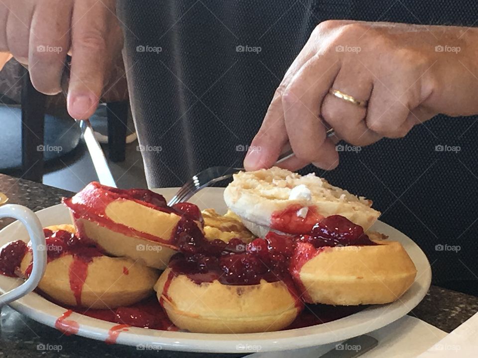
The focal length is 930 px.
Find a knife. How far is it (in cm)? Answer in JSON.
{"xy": [90, 137], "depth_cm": 54.0}
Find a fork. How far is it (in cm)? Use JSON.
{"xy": [215, 177], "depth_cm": 56.2}
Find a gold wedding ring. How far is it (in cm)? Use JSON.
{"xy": [348, 98], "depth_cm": 50.4}
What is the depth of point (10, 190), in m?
0.602
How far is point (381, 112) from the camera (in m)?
0.504
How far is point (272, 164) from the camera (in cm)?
53.9
